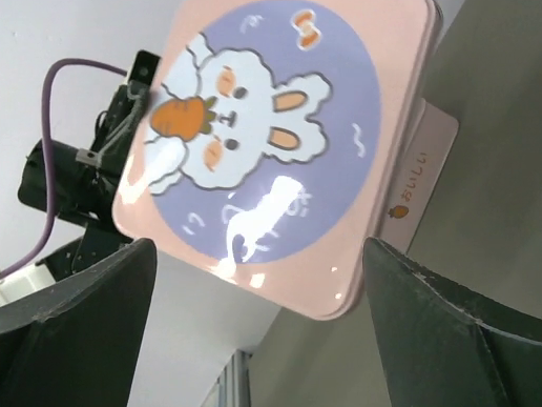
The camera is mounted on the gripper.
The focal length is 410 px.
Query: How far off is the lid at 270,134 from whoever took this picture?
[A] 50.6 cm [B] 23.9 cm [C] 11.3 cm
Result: B
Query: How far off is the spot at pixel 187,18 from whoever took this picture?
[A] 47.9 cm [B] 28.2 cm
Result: B
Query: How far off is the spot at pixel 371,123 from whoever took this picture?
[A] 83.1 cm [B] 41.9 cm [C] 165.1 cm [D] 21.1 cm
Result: D
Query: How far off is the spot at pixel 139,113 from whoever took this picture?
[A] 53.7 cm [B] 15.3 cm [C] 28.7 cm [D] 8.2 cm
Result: C
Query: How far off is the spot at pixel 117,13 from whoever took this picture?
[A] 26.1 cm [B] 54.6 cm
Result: B
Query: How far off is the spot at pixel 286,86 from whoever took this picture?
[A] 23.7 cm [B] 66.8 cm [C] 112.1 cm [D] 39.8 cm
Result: A
